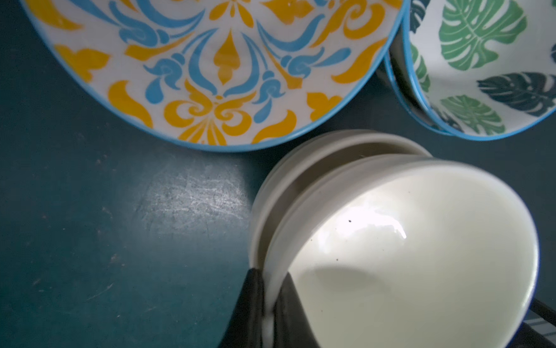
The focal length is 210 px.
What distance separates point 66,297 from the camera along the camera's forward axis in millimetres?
155

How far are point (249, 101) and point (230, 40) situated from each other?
0.143 feet

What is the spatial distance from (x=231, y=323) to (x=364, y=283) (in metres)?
0.10

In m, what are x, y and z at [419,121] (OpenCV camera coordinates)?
(0.083, -0.029, 0.127)

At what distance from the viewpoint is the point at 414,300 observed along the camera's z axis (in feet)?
0.42

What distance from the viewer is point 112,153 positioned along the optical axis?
0.13 metres

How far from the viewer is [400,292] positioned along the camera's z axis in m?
0.13

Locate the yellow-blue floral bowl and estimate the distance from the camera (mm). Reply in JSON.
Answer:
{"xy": [215, 60], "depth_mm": 111}

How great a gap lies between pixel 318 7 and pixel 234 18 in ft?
0.15

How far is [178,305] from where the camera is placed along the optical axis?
17.9 cm

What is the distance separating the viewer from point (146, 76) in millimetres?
89

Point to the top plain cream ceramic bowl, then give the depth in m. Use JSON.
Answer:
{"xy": [412, 257], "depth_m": 0.130}

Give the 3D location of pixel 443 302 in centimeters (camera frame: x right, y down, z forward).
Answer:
(8.8, 6.4, 11.9)

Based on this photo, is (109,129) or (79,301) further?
(79,301)

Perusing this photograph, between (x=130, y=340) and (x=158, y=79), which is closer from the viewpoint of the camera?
(x=158, y=79)

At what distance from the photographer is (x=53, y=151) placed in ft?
0.40

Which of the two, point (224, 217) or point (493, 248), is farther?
point (224, 217)

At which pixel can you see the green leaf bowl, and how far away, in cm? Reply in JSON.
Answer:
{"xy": [481, 44], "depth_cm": 14.2}

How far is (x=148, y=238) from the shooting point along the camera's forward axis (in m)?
0.15

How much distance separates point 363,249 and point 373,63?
0.328 ft
